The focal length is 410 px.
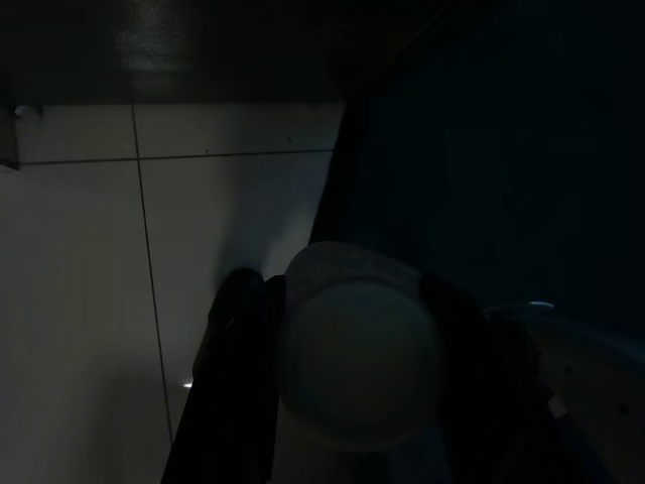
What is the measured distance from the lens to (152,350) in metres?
0.580

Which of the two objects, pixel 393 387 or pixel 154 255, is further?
pixel 154 255

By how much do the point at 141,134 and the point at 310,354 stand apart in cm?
56.6

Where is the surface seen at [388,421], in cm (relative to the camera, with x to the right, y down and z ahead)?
(1.4, 3.8, 8.6)

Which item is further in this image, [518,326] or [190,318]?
[190,318]

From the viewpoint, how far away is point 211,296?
60.2 cm

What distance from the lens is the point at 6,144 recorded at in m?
0.512

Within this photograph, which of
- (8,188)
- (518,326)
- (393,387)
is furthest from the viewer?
(8,188)

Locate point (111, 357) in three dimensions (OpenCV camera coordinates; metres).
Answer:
(-0.300, 0.161, 0.562)

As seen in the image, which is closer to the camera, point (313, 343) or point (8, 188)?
point (313, 343)

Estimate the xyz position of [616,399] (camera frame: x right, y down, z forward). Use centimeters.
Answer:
(19.9, 10.7, 27.2)

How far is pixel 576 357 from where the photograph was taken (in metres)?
0.310

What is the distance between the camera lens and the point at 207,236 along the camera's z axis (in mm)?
601

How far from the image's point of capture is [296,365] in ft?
0.290

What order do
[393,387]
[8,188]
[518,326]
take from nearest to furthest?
[393,387] < [518,326] < [8,188]

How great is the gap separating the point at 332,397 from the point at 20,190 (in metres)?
0.586

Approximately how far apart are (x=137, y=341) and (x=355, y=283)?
0.570m

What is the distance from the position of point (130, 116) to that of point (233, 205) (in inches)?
7.38

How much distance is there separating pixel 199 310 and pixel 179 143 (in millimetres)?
245

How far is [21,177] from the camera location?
0.514 metres

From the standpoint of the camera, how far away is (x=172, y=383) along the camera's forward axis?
23.23 inches

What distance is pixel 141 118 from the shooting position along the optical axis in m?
0.561

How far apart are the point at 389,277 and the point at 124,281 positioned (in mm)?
556
